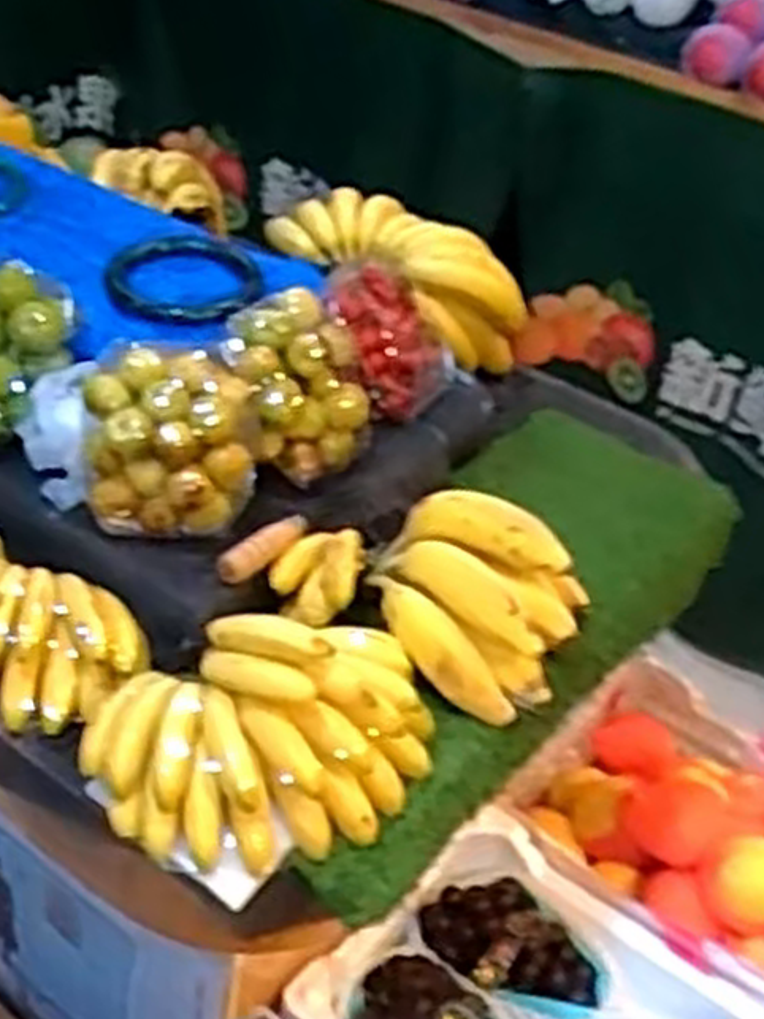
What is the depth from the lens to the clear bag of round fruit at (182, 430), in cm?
102.6
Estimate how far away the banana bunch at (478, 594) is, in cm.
100.5
